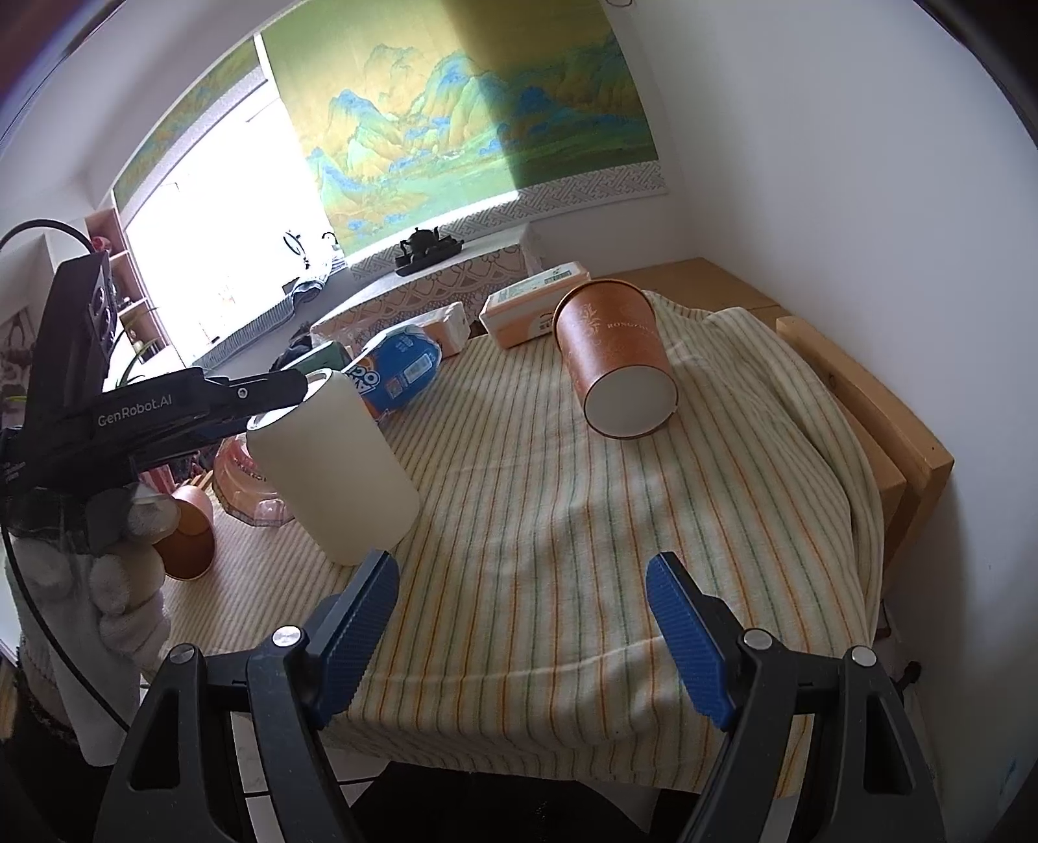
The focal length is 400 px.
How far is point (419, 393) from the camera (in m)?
0.381
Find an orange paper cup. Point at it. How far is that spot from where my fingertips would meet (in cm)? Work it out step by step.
Where the fingertips would meet: pixel (524, 559), depth ≈ 12.9 cm
Orange paper cup: pixel (607, 334), depth ≈ 20.6 cm
Forward = object depth - fingertip depth = 20.6 - 12.9 = 7.7 cm
Right of the fingertips ≈ 4.5 cm
Down from the fingertips ≈ -9.8 cm
Straight-line distance = sqrt(forward^2 + right^2 + down^2) = sqrt(7.7^2 + 4.5^2 + (-9.8)^2) = 13.3 cm
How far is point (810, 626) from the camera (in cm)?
10.2
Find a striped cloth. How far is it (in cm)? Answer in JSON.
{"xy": [520, 653], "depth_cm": 14.4}
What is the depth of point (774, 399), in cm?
23.3
